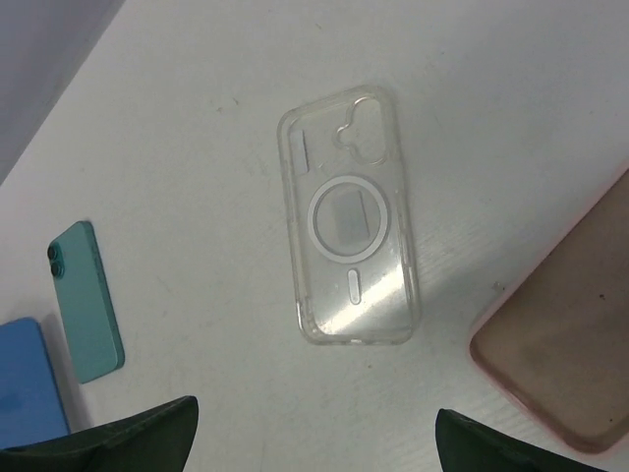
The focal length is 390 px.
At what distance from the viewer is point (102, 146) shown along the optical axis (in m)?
0.317

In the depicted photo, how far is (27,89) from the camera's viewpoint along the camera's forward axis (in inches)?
13.98

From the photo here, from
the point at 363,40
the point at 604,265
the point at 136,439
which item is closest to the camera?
the point at 136,439

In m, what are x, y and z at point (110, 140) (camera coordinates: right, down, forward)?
(-0.164, -0.077, 0.312)

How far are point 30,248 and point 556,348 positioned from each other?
0.457m

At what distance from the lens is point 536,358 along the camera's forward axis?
187mm

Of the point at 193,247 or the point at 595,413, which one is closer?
the point at 595,413

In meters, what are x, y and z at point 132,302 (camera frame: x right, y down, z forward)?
(-0.153, 0.058, 0.327)

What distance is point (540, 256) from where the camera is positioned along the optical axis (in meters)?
0.177

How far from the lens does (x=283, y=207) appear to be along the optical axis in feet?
0.800

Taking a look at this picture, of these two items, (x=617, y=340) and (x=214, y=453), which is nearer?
(x=617, y=340)

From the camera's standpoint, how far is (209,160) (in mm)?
266

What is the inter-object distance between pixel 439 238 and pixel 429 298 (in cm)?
3.3

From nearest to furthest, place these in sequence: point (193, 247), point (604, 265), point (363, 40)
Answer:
point (604, 265), point (363, 40), point (193, 247)

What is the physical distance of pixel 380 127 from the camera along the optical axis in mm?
208

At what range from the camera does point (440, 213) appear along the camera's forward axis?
0.655 ft

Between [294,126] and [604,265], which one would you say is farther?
[294,126]

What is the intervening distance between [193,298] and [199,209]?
6.8cm

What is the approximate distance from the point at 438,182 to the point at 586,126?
0.217 feet

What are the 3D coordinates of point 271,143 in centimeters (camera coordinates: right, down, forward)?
(-2.5, -5.7, 24.1)

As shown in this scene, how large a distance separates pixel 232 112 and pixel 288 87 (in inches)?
1.75

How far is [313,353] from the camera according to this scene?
0.248m

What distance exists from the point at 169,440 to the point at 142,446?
0.045ft
